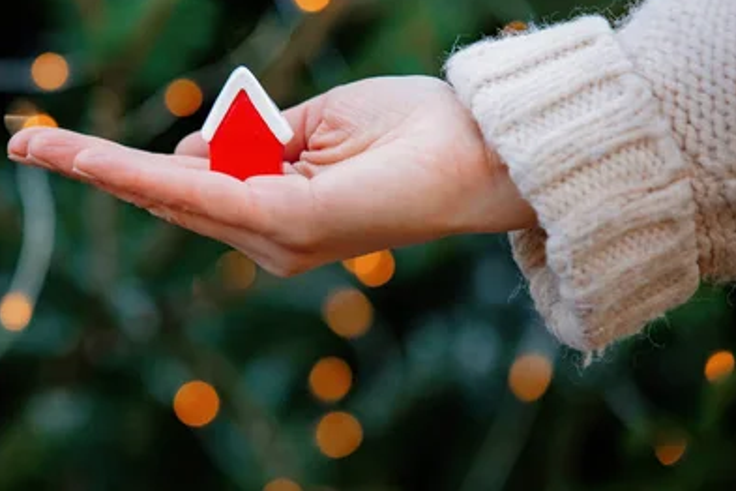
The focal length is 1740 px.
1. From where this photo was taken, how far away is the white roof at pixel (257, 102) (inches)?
24.6 inches
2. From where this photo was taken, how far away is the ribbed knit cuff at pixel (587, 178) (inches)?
21.9 inches
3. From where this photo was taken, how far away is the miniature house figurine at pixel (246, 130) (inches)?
24.4 inches
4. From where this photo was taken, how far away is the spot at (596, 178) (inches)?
21.9 inches
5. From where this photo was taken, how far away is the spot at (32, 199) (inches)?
31.4 inches
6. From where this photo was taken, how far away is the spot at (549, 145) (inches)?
22.0 inches
